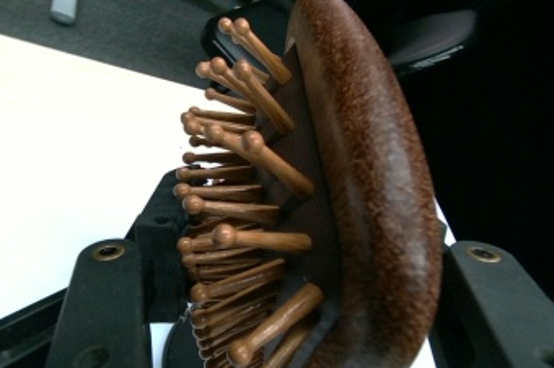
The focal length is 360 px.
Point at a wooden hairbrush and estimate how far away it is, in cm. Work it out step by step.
Location: (310, 245)
Endpoints: (183, 203), (432, 189)
Size in pixels = sqrt((432 - 183)**2 + (203 - 189)**2) = 249 px
True size ~ 5.0 cm
Distance = focal length * true size / size in pixels = 360 * 5.0 / 249 = 7.2 cm
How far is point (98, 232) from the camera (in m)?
0.24
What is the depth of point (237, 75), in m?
0.08
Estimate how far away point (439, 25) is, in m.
0.79
